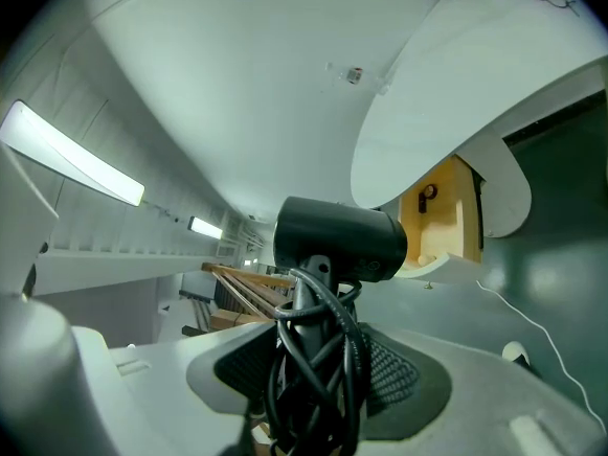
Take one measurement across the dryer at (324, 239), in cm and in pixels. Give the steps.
Real size ≈ 11.1 cm
Opposite edges: (276, 231), (405, 255)
Size in pixels = √((405 - 276)² + (255 - 231)²) = 131 px
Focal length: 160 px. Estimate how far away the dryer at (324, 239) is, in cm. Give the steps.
Distance = focal length · real size / size in pixels = 160 · 11.1 / 131 = 13.6 cm
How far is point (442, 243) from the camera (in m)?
0.412
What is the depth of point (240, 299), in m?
1.384
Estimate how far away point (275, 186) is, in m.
1.764
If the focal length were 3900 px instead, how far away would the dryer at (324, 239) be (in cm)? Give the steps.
Distance = focal length · real size / size in pixels = 3900 · 11.1 / 131 = 330.5 cm
